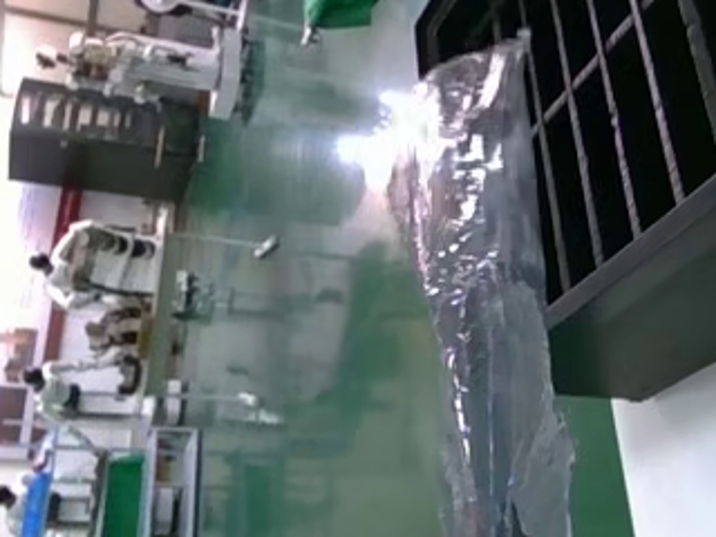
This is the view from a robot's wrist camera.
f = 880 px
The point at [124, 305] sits 5.162 m from the camera.
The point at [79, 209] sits 9.048 m from the camera.
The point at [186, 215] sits 9.100 m from the camera.
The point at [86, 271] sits 5.151 m from the camera.
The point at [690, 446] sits 0.592 m from the camera.
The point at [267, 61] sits 6.459 m from the camera.
